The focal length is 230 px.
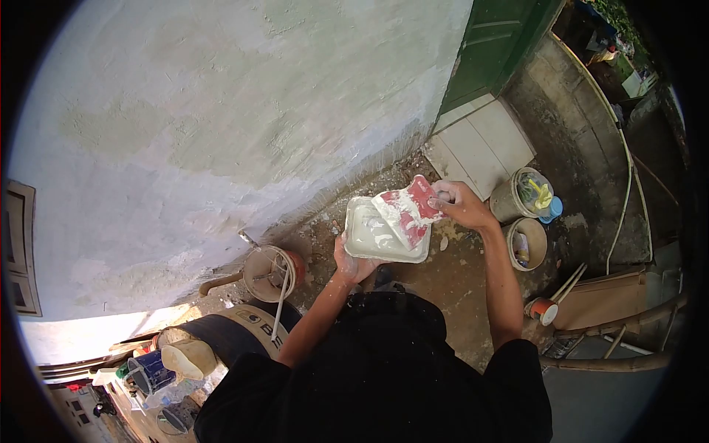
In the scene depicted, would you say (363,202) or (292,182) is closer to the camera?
(363,202)

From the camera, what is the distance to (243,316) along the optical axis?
1005 millimetres

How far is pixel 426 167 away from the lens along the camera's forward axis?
1513 millimetres

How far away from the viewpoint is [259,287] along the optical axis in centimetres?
125.7

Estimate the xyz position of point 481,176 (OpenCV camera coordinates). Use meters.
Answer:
(0.948, -0.337, 1.440)

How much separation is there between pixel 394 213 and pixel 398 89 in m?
0.583

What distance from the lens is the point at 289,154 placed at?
0.742 meters

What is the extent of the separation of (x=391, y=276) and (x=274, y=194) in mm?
896

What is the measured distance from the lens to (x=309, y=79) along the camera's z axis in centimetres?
48.1

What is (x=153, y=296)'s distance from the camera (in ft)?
2.922

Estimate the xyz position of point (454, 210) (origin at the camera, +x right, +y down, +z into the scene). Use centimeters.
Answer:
(17.5, -2.0, 35.8)

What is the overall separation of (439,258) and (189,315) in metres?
2.188

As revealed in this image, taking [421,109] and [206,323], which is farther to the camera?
[421,109]

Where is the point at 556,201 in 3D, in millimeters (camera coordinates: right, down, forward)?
(1541, -154, 1179)

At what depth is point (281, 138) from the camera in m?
0.640

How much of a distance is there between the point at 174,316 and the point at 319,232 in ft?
5.112

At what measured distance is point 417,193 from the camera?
0.398 metres

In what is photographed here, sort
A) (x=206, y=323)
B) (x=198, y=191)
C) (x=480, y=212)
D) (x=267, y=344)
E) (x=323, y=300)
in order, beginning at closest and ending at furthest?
(x=480, y=212), (x=323, y=300), (x=198, y=191), (x=206, y=323), (x=267, y=344)

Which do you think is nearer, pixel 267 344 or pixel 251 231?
pixel 267 344

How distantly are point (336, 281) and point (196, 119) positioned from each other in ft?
1.566

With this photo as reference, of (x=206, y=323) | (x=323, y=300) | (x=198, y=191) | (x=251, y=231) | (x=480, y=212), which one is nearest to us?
(x=480, y=212)

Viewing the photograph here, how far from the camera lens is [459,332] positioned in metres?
1.324

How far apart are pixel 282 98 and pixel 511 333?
2.374 feet
